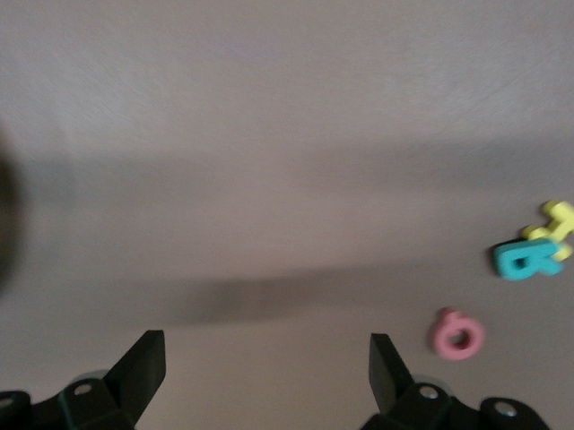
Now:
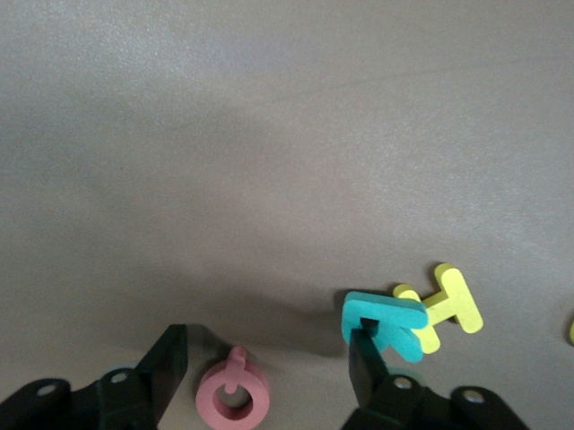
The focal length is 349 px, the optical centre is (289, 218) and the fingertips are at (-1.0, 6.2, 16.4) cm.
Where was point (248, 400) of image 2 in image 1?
[467, 335]
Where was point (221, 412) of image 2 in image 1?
[454, 347]
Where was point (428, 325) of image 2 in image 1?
[560, 248]
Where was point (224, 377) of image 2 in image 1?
[447, 327]
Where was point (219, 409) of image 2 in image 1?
[452, 346]
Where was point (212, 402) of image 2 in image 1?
[445, 344]
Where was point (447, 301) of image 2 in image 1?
[565, 222]
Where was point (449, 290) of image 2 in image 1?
[565, 216]
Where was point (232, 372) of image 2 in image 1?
[451, 322]
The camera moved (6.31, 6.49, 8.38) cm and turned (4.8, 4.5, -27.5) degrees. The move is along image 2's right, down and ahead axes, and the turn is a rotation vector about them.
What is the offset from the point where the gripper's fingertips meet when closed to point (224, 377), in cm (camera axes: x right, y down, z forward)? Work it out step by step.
Same point in image 1: (447, 327)
Lens distortion: small
With the camera's turn undone = (447, 327) rotated by (-4.8, -4.5, 27.5) degrees = (346, 412)
Parallax in x = 346 - 224 = 122 px
Pixels from centre = 346 - 289 = 57 px
Depth = (focal length * move right - pixels from centre * move ahead) / parallax = (349 * 6.31 - 57 * 8.38) / 122 = (2202.19 - 477.66) / 122 = 1724.53 / 122 = 14.1 cm
Right of the camera = (x - centre x) * depth / focal length = (224 - 289) * 14.1 / 349 = -2.6 cm
Down from the camera = (y - centre y) * depth / focal length = (377 - 218) * 14.1 / 349 = 6.4 cm
Offset = (right, down, depth) - fingertips = (-2.6, 6.4, 14.1) - (-1.0, 6.2, 16.4) = (-1.6, 0.2, -2.3) cm
Would the fingertips close on that exact spot? yes
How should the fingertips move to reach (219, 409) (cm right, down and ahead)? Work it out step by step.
Same point in image 1: (452, 346)
Lens distortion: small
With the camera's turn undone = (452, 346) rotated by (-4.8, -4.5, 27.5) degrees = (342, 432)
Parallax in x = 342 - 219 = 123 px
Pixels from centre = 342 - 289 = 53 px
Depth = (focal length * move right - pixels from centre * move ahead) / parallax = (349 * 6.31 - 53 * 8.38) / 123 = (2202.19 - 444.14) / 123 = 1758.05 / 123 = 14.3 cm
Right of the camera = (x - centre x) * depth / focal length = (219 - 289) * 14.3 / 349 = -2.9 cm
Down from the camera = (y - centre y) * depth / focal length = (409 - 218) * 14.3 / 349 = 7.8 cm
Offset = (right, down, depth) - fingertips = (-2.9, 7.8, 14.3) - (-1.0, 6.2, 16.4) = (-1.9, 1.6, -2.1) cm
Would the fingertips close on that exact spot? maybe
